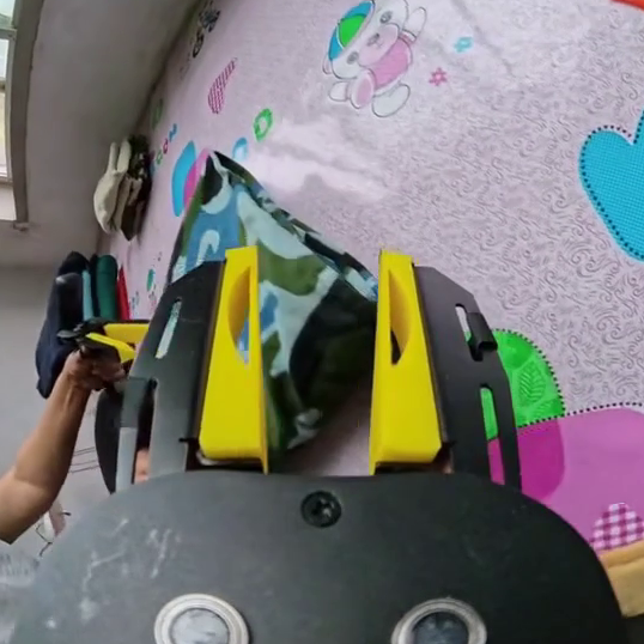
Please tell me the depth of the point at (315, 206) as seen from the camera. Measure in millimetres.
318 millimetres, roughly.

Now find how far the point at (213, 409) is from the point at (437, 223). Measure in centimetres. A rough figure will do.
Straight line: 21 centimetres.

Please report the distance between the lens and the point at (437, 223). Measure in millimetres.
The depth is 225 millimetres.

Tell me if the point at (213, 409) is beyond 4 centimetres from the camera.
yes

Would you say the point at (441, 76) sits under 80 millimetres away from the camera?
no

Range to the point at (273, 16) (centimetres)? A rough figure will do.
That's 35 centimetres.

